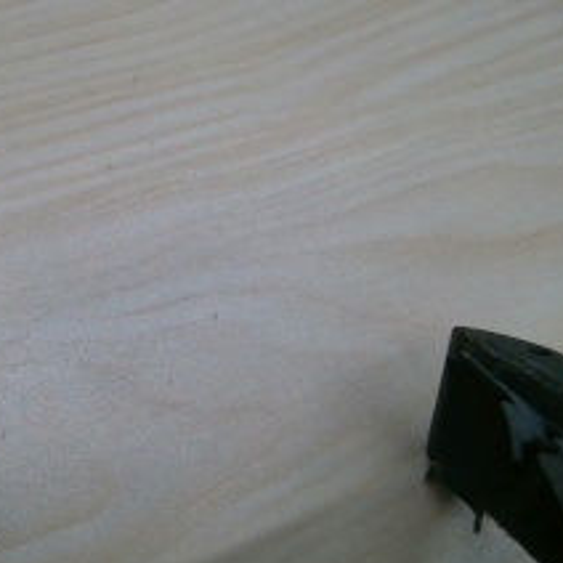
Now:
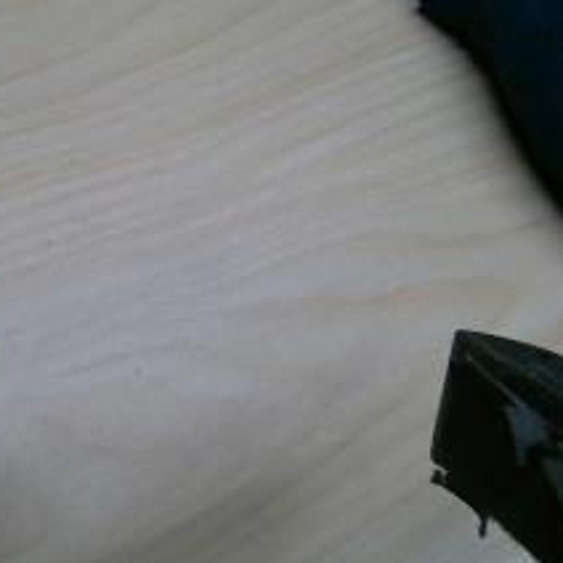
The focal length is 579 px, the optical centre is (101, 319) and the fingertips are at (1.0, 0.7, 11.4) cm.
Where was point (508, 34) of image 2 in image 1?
out of view
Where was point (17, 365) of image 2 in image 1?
[70, 302]
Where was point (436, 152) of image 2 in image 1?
out of view
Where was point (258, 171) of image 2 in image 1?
[359, 92]
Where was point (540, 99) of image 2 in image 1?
out of view
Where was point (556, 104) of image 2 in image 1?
out of view
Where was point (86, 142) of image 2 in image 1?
[154, 57]
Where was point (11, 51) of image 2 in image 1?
out of view
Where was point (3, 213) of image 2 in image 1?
[57, 133]
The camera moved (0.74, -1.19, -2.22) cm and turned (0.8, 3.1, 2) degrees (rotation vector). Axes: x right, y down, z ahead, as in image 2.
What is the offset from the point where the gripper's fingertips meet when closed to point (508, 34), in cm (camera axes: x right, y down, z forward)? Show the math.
Match in image 1: out of view, so can't triangulate
Depth ≈ 16.2 cm
Right of the camera ≈ 11.5 cm
Down from the camera ≈ -8.1 cm
From the fingertips = (right, down, depth) − fingertips = (11.5, -8.1, 16.2) − (1.0, 0.7, 11.4) = (10.5, -8.8, 4.8) cm
Would closing now pinch that exact spot? no
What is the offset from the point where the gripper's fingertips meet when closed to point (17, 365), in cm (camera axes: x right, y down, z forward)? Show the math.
Match in image 1: (70, 302)
Lens distortion: small
With the camera's turn undone = (70, 302) rotated by (-0.8, -3.1, -2) degrees = (38, 312)
Disparity in y = 312 − 365 = -53 px
Pixels from centre = 312 − 319 = -7 px
Depth = (focal length × move down − pixels from centre × move ahead) / disparity = (579 × (-1.19) − (-7) × (-2.22)) / (-53) = (-689.01 − 15.54) / (-53) = -704.55 / (-53) = 13.3 cm
Right of the camera = (x − centre x) × depth / focal length = (17 − 101) × 13.3 / 579 = -1.9 cm
Down from the camera = (y − centre y) × depth / focal length = (365 − 319) × 13.3 / 579 = 1.1 cm
From the fingertips = (right, down, depth) − fingertips = (-1.9, 1.1, 13.3) − (1.0, 0.7, 11.4) = (-2.9, 0.4, 1.9) cm
Would closing now pinch that exact spot? no
